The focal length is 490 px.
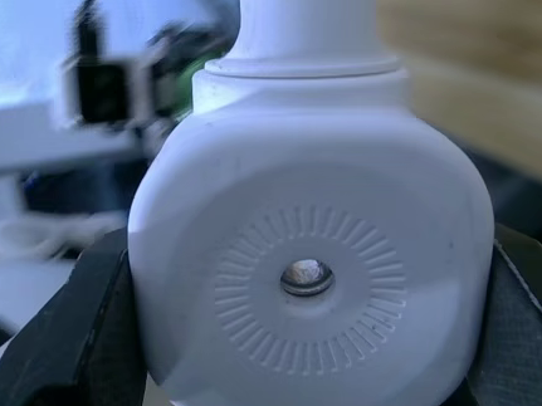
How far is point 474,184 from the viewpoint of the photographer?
7.3 centimetres

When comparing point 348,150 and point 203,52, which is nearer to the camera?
point 348,150

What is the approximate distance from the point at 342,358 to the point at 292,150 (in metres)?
0.04

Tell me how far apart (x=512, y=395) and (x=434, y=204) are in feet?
0.10

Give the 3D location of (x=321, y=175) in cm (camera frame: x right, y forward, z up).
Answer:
(0.7, 7.0, 0.4)

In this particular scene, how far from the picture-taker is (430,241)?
0.243 ft

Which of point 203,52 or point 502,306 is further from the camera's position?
point 203,52

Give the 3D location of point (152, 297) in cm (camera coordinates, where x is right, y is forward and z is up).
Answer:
(-1.8, 7.6, -1.5)

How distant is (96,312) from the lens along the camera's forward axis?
0.213 feet

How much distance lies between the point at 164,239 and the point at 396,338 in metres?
0.04

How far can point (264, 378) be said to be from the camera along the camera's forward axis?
82 millimetres

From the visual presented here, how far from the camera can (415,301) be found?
0.255 ft

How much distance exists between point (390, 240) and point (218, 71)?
0.120 ft

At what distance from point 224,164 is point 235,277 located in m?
0.02

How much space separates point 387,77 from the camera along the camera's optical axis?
0.07m

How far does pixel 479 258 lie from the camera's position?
7.6cm

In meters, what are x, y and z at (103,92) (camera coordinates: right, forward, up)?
(-0.101, 0.290, 0.067)

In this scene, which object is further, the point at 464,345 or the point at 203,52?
the point at 203,52

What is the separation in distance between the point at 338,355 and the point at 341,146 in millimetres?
35

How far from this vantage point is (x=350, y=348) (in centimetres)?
8.1

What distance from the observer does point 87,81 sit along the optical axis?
28.5 centimetres
